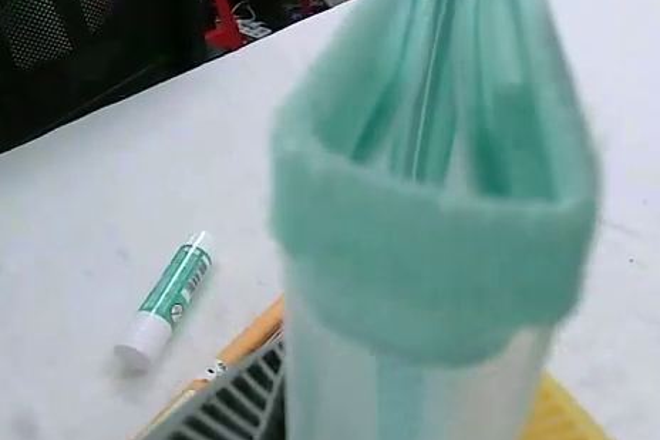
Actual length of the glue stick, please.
8.7 cm
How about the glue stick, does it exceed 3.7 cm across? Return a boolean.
false
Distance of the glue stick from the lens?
32.2 cm
